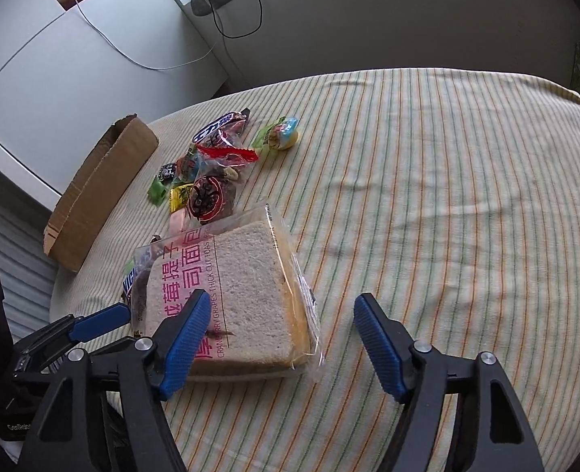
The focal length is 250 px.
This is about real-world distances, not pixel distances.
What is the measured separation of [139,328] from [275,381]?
0.103 m

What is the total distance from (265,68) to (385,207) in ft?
2.257

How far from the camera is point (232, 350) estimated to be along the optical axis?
4.24 inches

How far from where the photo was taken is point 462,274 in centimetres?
10.8

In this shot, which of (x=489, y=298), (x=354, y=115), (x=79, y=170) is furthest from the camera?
(x=79, y=170)

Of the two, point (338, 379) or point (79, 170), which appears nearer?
point (338, 379)

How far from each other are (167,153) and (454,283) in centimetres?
35.0

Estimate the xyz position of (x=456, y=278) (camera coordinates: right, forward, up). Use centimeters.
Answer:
(8.8, 10.9, -2.2)

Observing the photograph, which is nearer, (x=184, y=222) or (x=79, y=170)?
(x=184, y=222)

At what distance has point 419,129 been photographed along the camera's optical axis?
0.530 ft

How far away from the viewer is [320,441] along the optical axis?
95mm

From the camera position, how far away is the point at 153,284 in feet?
0.476

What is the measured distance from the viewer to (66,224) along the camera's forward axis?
0.778ft

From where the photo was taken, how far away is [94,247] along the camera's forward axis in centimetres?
27.8

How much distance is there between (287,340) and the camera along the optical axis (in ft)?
0.336

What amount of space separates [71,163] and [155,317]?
1.555 feet

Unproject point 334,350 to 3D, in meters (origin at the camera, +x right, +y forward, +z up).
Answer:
(0.023, 0.118, -0.059)

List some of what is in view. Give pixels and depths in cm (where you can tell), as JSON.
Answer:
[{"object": "white cabinet", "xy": [75, 68]}, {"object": "tablecloth", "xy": [440, 177], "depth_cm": 13.9}]
